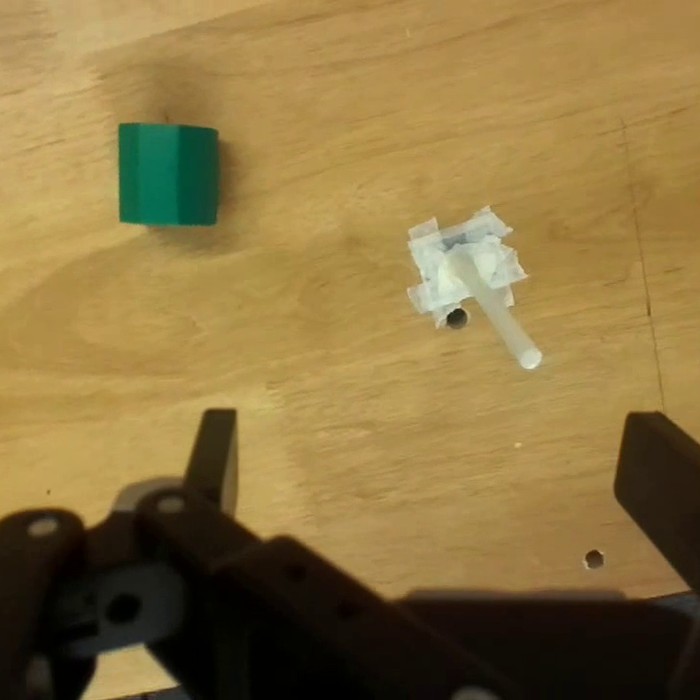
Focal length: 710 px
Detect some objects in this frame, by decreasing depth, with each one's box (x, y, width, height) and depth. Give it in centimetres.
- white plastic peg: [447, 246, 95, 124]; 30.8 cm
- green hexagonal block: [119, 123, 100, 103]; 26.8 cm

